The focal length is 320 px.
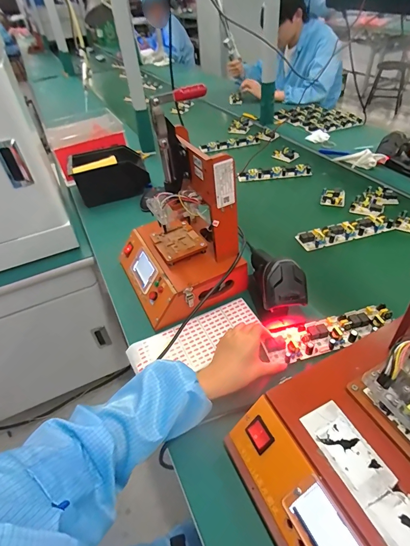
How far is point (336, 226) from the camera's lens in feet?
2.61

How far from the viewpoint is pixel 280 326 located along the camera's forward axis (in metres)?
0.59

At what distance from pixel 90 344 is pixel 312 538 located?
37.58 inches

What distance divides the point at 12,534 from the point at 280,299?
43.5 centimetres

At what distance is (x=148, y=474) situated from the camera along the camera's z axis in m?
1.08

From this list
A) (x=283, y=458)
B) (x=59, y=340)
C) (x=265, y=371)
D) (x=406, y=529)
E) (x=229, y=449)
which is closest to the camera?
(x=406, y=529)

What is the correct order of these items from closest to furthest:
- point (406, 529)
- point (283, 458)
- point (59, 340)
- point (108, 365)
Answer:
point (406, 529) → point (283, 458) → point (59, 340) → point (108, 365)

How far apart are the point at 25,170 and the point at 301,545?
890 millimetres

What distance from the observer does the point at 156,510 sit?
103.8 centimetres

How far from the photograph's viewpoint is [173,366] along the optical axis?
1.545 feet

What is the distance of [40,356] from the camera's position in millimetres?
1063

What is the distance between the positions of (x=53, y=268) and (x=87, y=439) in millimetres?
611

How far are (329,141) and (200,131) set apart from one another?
86.2 cm

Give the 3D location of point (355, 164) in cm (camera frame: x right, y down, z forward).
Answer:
(47.9, -34.4, 101.5)

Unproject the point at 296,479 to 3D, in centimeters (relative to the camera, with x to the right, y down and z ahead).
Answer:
(10.3, 23.3, 36.1)

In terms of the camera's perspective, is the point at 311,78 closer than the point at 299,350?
No

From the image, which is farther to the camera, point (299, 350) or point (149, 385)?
point (299, 350)

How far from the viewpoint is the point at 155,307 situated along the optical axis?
62.0 centimetres

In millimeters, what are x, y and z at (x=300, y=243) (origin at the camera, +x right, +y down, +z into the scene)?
(234, -72, 787)

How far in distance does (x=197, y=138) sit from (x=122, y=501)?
173.1cm

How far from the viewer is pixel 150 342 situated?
0.61 meters

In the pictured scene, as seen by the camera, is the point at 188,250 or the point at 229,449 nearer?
the point at 229,449

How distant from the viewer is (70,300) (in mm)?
1001
